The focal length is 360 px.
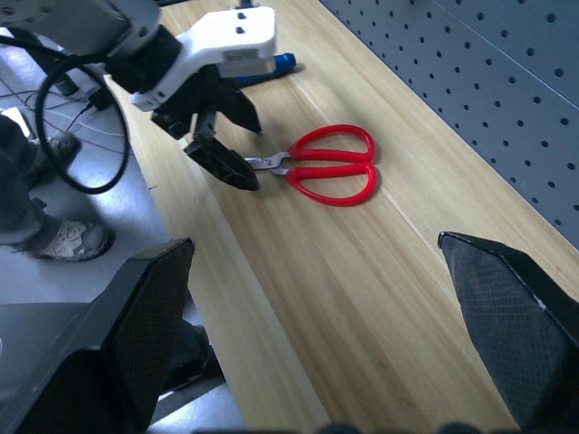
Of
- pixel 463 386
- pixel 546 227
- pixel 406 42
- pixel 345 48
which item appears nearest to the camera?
pixel 463 386

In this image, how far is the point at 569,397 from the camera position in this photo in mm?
61

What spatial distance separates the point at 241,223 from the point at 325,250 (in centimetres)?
7.9

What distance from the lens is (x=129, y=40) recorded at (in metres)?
0.224

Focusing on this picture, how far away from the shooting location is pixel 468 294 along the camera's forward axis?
0.090 m

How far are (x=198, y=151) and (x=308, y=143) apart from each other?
0.128 meters

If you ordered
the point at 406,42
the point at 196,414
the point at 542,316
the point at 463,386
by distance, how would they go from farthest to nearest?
the point at 196,414, the point at 406,42, the point at 463,386, the point at 542,316

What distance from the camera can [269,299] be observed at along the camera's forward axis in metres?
0.286

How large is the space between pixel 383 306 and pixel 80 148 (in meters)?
1.356

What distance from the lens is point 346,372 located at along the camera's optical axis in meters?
0.258

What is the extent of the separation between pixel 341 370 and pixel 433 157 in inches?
8.30

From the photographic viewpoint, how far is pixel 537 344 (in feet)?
0.214

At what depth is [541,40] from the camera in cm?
23.2

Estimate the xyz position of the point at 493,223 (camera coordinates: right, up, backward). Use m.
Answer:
(0.178, -0.007, -0.300)

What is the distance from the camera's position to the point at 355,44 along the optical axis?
0.424m

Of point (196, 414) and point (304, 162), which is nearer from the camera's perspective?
point (304, 162)

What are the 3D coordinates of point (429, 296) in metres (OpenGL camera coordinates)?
(0.114, -0.063, -0.277)

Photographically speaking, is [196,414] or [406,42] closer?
[406,42]

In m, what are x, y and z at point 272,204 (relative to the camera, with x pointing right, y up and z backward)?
(-0.011, 0.010, -0.326)

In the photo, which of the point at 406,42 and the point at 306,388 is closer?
the point at 306,388

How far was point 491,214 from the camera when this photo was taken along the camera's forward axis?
0.304 m

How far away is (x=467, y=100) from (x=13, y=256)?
1308 mm

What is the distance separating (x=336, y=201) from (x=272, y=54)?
0.133 metres
